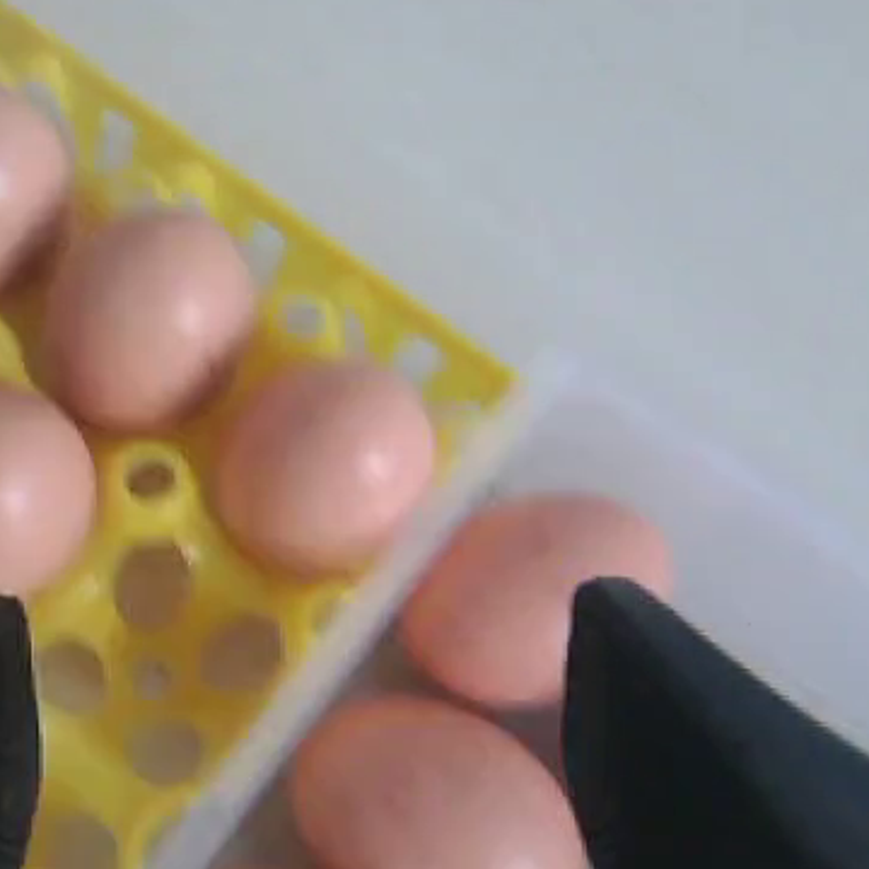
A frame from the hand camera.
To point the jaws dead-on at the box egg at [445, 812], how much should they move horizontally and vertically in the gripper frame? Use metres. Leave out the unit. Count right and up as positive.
0.029, -0.083
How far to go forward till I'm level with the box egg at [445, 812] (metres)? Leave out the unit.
0.073
